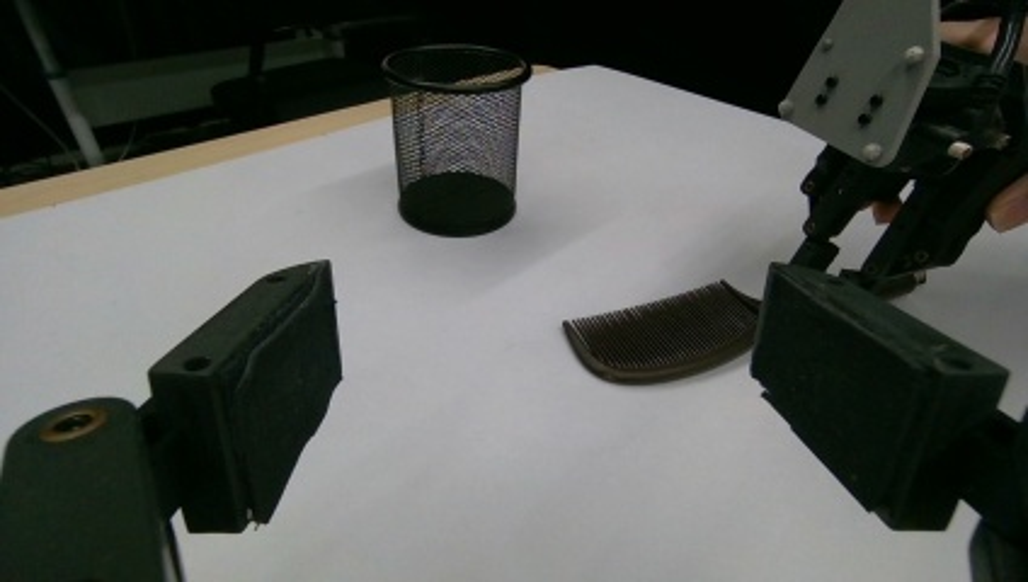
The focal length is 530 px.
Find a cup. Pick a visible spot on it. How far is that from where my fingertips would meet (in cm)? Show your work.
Where the fingertips would meet: at (560, 300), depth ≈ 11.2 cm
Cup: at (466, 146), depth ≈ 31.2 cm
Forward = object depth − fingertip depth = 31.2 − 11.2 = 20.0 cm
Right of the fingertips ≈ -3.8 cm
Down from the fingertips ≈ -8.8 cm
Straight-line distance = √(forward² + right² + down²) = √(20.0² + (-3.8)² + (-8.8)²) = 22.2 cm
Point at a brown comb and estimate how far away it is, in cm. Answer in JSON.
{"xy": [663, 340], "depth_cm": 27.9}
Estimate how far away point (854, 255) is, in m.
0.36
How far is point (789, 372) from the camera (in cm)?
9.2
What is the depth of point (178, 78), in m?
1.45
